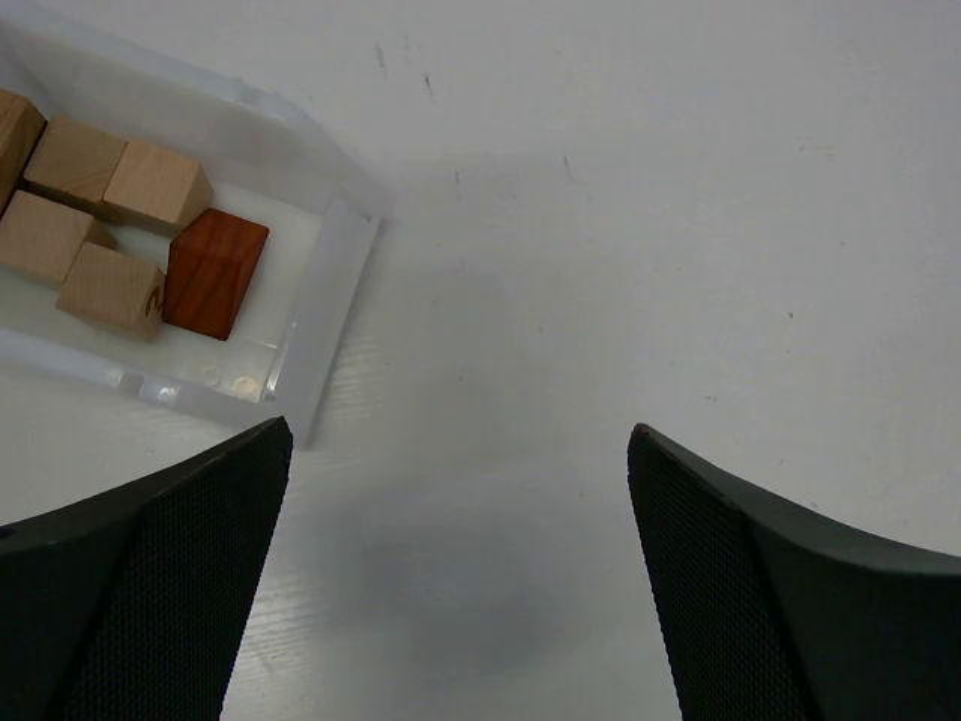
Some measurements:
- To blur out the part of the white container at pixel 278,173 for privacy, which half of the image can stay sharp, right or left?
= right
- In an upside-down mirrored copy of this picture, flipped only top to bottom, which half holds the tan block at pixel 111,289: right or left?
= left
